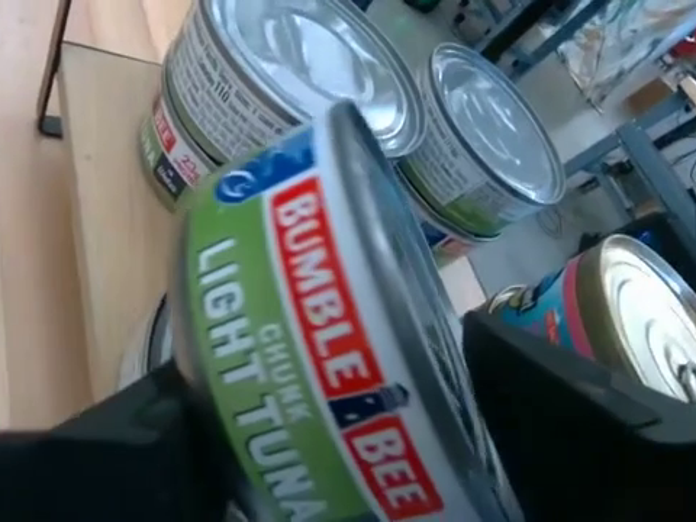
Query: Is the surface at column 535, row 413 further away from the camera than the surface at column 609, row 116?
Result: no
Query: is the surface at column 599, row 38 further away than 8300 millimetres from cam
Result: no
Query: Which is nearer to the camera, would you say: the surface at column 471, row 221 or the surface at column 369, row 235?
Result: the surface at column 369, row 235
